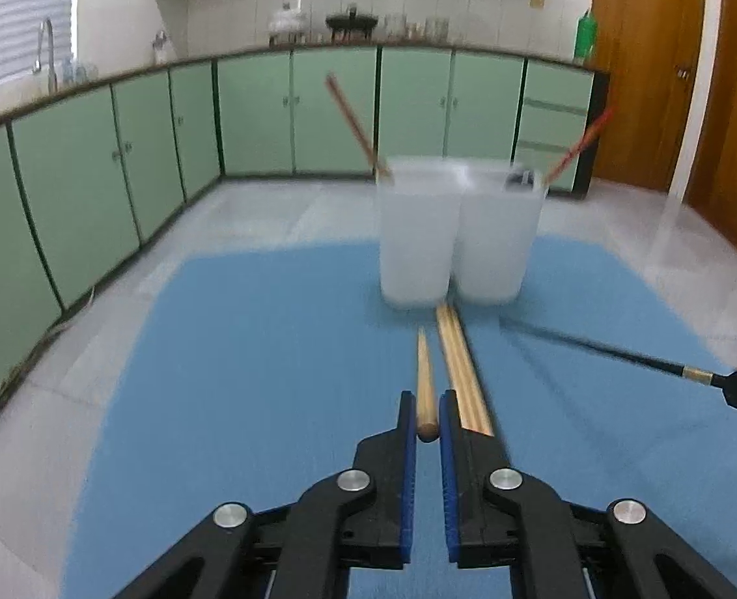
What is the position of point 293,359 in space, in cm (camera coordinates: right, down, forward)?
(-6.3, 4.9, 32.5)

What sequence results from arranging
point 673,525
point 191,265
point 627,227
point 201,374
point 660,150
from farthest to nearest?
1. point 660,150
2. point 627,227
3. point 191,265
4. point 201,374
5. point 673,525

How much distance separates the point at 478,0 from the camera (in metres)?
1.84

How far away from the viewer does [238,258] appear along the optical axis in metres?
0.46

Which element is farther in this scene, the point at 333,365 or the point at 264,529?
the point at 333,365

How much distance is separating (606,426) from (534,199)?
0.644 feet

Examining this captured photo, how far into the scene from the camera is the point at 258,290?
16.05 inches

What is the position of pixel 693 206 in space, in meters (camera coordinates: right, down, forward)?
(2.324, -0.697, 2.133)

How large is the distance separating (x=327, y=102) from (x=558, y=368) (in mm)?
1971

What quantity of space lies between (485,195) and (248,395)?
248 millimetres

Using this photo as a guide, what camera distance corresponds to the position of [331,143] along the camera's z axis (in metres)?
2.04

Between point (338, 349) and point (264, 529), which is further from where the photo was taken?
point (338, 349)

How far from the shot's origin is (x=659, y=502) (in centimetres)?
19.2

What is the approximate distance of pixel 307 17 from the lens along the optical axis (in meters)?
2.04

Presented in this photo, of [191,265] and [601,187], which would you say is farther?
[601,187]

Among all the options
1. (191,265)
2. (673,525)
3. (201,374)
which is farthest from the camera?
(191,265)

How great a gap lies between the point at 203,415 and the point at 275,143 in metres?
2.08

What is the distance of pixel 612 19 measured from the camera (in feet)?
5.58

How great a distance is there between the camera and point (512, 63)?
1623 millimetres

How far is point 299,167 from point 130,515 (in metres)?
2.15

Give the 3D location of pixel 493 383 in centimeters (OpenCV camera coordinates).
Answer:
(9.7, 6.6, 29.7)

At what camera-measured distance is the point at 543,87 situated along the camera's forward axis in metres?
1.66

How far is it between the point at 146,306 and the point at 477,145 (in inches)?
67.08
